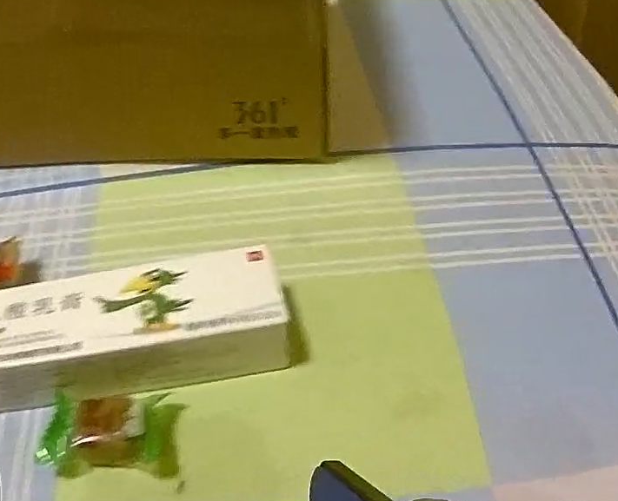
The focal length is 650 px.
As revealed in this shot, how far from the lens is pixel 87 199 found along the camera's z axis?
0.301 metres

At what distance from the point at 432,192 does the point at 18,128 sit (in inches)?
8.01

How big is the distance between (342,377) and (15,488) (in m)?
0.124

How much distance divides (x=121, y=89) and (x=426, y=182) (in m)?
0.148

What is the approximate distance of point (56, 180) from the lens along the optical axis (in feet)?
1.021

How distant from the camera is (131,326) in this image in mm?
217

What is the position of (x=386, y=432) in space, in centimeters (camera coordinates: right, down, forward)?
(2.8, 6.2, 21.9)

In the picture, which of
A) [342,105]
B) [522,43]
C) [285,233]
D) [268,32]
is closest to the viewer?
[268,32]

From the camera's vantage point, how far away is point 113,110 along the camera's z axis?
0.291 metres

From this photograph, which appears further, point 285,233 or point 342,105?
point 342,105

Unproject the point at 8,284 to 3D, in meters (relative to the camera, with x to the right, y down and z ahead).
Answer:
(-0.125, 0.013, 0.252)

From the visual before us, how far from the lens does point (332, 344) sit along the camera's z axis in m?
0.245

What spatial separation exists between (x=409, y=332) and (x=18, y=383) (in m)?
0.148

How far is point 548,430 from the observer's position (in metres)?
0.220

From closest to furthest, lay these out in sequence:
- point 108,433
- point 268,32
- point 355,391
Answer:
point 108,433
point 355,391
point 268,32

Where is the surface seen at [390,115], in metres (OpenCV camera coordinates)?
(0.046, -0.072, 0.344)

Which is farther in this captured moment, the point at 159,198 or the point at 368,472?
the point at 159,198

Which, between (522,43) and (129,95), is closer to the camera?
(129,95)

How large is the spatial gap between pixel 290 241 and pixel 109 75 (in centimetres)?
10.9

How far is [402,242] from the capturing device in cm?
28.2

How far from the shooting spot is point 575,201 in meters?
0.303

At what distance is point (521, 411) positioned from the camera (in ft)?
0.741
